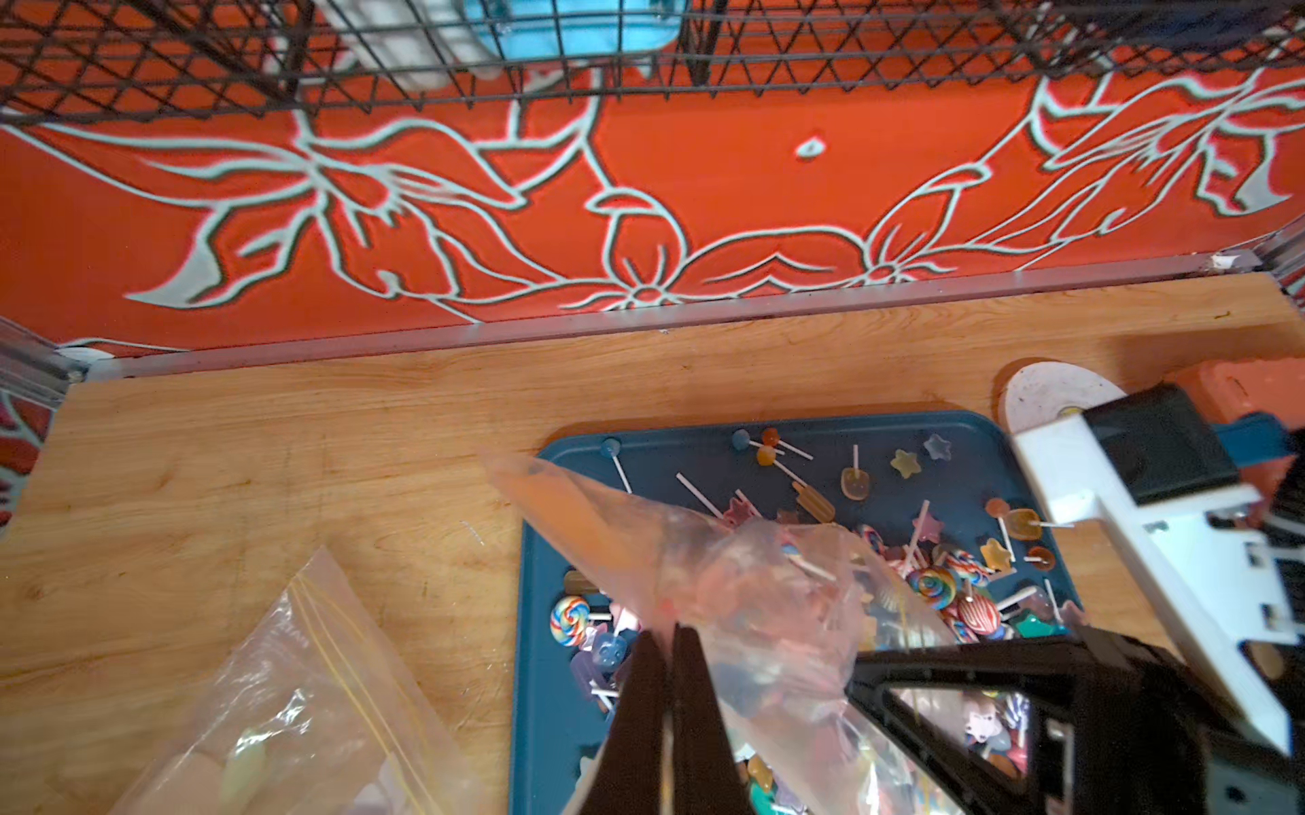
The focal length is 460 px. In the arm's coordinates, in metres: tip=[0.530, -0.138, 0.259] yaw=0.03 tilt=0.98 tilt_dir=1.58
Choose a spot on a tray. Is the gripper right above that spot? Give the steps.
Tray: pixel (559, 728)
Where the gripper would land: (648, 661)
Offset right in the image ≈ -0.054 m
Offset up in the image ≈ -0.033 m
Image right, in the arm's axes = (cos(yaw), sin(yaw)) = (cos(0.03), sin(0.03)) = (1.000, 0.030)
Image up, in the arm's axes = (-sin(yaw), cos(yaw)) = (-0.030, 1.000)
Move = offset right · image right + offset up · image up = -0.054 · (1.000, 0.030) + (-0.033) · (-0.030, 1.000) = (-0.053, -0.035) m
Target = tip + move = (0.530, -0.138) + (-0.053, -0.035) = (0.477, -0.173) m
Distance to move = √((-0.053)² + (-0.035)²) = 0.064 m
Lined up (within 0.02 m)? 0.064 ≥ 0.02, so no
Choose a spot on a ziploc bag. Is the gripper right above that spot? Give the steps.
Ziploc bag: pixel (315, 731)
Where the gripper would land: (648, 661)
Offset right in the image ≈ -0.200 m
Offset up in the image ≈ -0.034 m
Image right, in the arm's axes = (cos(yaw), sin(yaw)) = (cos(0.03), sin(0.03)) = (1.000, 0.030)
Image up, in the arm's axes = (-sin(yaw), cos(yaw)) = (-0.030, 1.000)
Move = offset right · image right + offset up · image up = -0.200 · (1.000, 0.030) + (-0.034) · (-0.030, 1.000) = (-0.199, -0.040) m
Target = tip + move = (0.530, -0.138) + (-0.199, -0.040) = (0.331, -0.178) m
Distance to move = √((-0.199)² + (-0.040)²) = 0.203 m
Lined up (within 0.02 m)? 0.203 ≥ 0.02, so no
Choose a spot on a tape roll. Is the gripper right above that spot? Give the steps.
Tape roll: pixel (1049, 392)
Where the gripper would land: (648, 661)
Offset right in the image ≈ 0.337 m
Offset up in the image ≈ 0.186 m
Image right, in the arm's axes = (cos(yaw), sin(yaw)) = (cos(0.03), sin(0.03)) = (1.000, 0.030)
Image up, in the arm's axes = (-sin(yaw), cos(yaw)) = (-0.030, 1.000)
Move = offset right · image right + offset up · image up = 0.337 · (1.000, 0.030) + 0.186 · (-0.030, 1.000) = (0.331, 0.196) m
Target = tip + move = (0.530, -0.138) + (0.331, 0.196) = (0.861, 0.058) m
Distance to move = √(0.331² + 0.196²) = 0.385 m
Lined up (within 0.02 m)? 0.385 ≥ 0.02, so no
